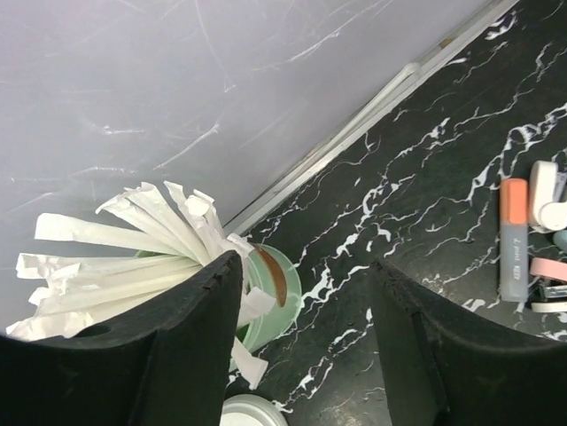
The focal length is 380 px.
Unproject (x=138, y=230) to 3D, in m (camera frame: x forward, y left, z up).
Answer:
(0.264, 0.097, -0.012)

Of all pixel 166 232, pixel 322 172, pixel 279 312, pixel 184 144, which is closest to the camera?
pixel 166 232

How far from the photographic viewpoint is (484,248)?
1.197ft

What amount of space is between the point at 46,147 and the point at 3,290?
0.491 feet

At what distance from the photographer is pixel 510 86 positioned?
0.382 metres

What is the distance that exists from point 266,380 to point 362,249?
169 mm

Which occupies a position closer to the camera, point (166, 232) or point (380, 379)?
point (166, 232)

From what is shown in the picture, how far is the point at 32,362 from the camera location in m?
0.043

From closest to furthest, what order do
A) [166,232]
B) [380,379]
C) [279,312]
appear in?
[166,232]
[279,312]
[380,379]

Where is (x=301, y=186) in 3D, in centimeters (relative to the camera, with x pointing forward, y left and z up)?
(42.0, -2.1, 2.8)

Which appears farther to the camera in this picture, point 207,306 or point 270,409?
point 270,409

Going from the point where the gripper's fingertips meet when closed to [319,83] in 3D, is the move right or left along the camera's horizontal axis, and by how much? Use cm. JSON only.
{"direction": "right", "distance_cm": 2.5}

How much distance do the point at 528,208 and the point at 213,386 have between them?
35.7 cm

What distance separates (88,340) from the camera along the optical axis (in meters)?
0.067

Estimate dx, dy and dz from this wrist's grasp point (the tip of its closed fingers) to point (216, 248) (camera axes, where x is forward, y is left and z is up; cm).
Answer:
(7.4, 4.6, -0.1)

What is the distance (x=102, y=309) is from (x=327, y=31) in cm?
24.7

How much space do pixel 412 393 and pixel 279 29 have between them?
0.240 meters

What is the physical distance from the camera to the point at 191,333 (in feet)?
0.284

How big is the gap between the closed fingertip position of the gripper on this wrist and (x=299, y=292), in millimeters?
255

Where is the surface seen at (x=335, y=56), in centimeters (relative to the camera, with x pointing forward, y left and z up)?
(32.3, -4.4, 13.3)

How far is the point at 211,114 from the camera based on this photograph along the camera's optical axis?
0.283 meters

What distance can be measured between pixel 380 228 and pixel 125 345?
35.3 cm

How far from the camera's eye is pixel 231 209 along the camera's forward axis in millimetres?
433

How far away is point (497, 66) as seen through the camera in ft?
1.273

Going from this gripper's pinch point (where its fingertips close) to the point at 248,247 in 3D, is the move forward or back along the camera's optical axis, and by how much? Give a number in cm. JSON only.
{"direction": "forward", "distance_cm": 5.9}

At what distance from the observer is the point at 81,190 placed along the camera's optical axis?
0.860ft

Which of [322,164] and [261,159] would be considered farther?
[322,164]
